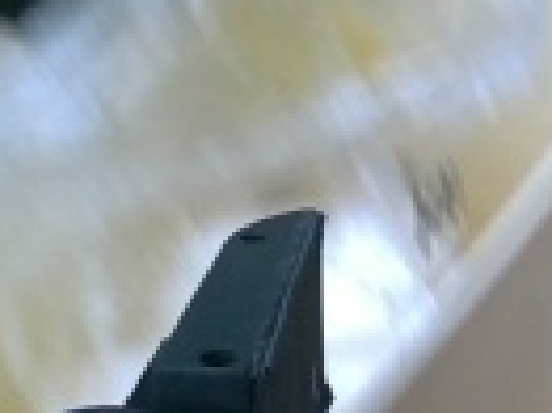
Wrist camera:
**What's the camera's distance to point x=162, y=410 (mm)?**
74mm

**Compared to point x=212, y=360, how much farther from the lens is point x=541, y=115 (mm)?**
139mm

**Where along the depth axis is point x=217, y=389, counting from the camera (mm)?**
73mm

**Let me check the distance from point x=162, y=410 to point x=212, y=360. (in mm)**
6mm

**Give the 3D distance separating point x=217, y=389 and point x=541, y=115. (in mm)**
162mm

